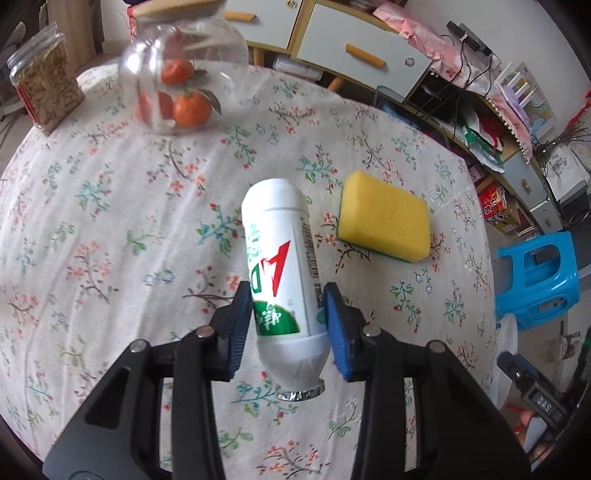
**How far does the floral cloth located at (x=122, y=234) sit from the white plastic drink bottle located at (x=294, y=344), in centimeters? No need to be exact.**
About 15 centimeters.

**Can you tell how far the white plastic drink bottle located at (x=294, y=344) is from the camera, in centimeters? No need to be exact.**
About 9 centimeters.

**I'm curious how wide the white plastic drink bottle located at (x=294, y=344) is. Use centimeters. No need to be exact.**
About 3 centimeters.

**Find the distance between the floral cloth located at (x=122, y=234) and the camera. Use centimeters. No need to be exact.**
About 14 centimeters.

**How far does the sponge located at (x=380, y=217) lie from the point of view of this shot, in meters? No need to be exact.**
About 0.17 meters.

